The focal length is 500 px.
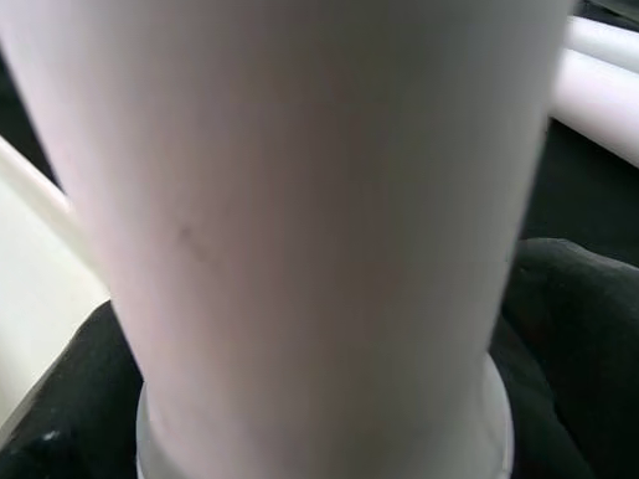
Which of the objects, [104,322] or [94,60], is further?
[104,322]

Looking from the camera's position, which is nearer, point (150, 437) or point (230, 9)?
point (230, 9)

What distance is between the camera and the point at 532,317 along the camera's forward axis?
7.4 centimetres

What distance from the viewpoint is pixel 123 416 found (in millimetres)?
61

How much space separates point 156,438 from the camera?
63 mm

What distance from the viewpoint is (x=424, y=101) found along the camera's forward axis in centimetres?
4.5

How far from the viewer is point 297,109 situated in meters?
0.043

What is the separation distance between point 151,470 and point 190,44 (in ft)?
0.167

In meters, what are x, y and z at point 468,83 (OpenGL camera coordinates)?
(0.014, 0.015, -0.047)

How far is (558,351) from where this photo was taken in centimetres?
7.0

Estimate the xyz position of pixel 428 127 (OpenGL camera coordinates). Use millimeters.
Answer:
(10, 10, -46)

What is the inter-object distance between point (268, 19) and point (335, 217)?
0.060ft

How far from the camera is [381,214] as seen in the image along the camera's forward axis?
4.8 centimetres

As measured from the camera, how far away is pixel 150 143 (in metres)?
0.049

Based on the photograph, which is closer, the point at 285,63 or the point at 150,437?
the point at 285,63

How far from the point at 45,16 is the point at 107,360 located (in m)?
0.041

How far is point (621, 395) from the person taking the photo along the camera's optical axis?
0.204 ft

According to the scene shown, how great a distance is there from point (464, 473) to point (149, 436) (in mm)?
40

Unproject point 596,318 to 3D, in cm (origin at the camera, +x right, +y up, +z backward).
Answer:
(3.7, -1.0, -6.7)
